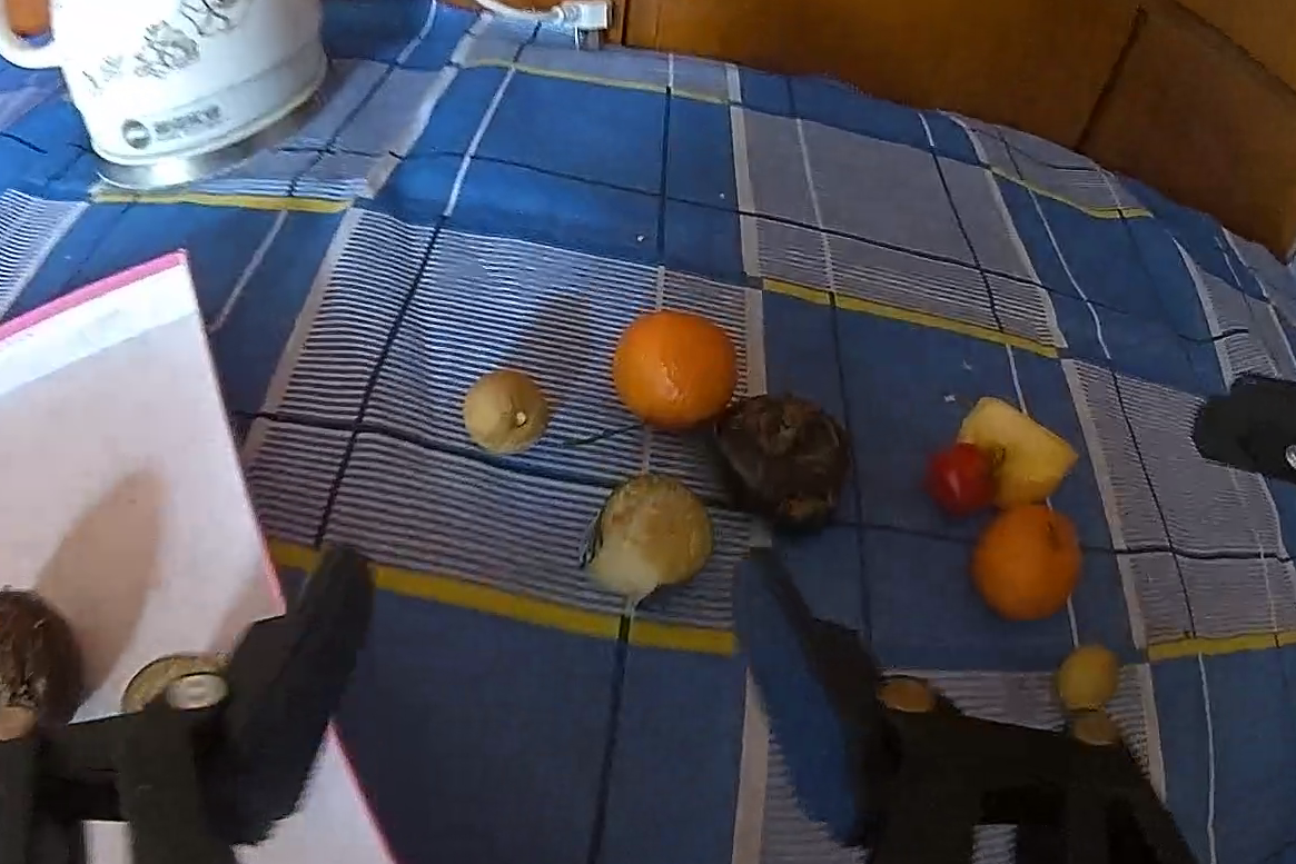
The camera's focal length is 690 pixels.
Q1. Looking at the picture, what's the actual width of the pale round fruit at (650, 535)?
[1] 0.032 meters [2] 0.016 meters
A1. 1

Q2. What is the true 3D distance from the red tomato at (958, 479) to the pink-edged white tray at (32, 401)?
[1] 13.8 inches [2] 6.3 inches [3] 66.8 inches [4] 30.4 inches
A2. 1

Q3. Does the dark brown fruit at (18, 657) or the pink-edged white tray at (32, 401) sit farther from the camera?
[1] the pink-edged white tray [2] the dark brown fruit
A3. 1

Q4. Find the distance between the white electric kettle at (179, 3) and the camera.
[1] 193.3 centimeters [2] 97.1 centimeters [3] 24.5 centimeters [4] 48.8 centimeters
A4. 3

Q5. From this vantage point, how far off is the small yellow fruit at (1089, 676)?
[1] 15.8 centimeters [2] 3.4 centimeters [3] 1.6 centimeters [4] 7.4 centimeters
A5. 1

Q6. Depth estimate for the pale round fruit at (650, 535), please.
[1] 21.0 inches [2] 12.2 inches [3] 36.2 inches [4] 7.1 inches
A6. 4

